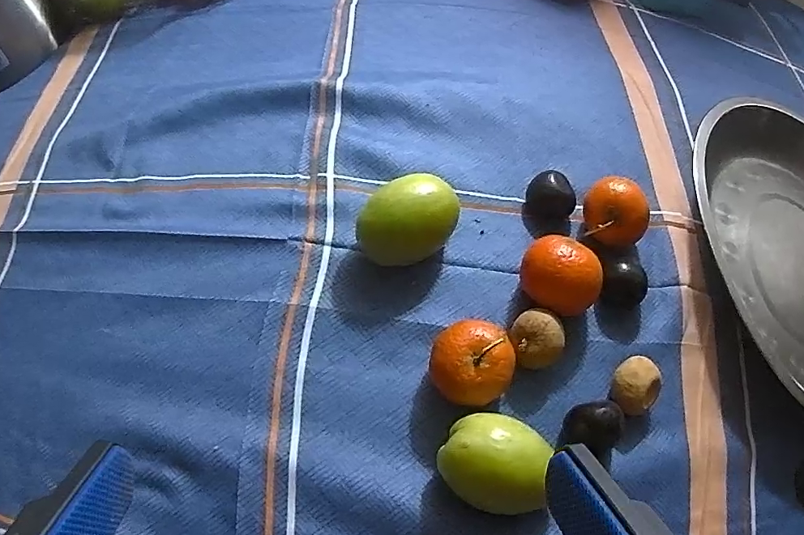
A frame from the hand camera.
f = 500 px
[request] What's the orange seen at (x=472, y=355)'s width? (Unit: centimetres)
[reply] Around 4 centimetres across.
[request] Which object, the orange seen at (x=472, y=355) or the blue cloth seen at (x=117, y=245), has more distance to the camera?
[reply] The blue cloth is farther.
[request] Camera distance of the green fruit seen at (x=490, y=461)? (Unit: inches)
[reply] About 7 inches from the camera.
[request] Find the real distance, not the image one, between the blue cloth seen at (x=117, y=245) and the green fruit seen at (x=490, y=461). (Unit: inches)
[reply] Approximately 9 inches.
